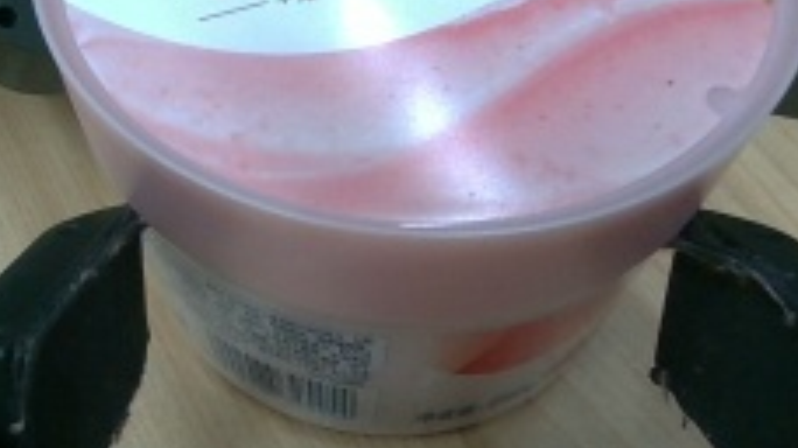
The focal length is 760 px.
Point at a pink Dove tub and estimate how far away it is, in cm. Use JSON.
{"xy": [428, 19], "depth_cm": 7.5}
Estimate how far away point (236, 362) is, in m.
0.101
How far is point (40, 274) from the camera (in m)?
0.073
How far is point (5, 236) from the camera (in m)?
0.153
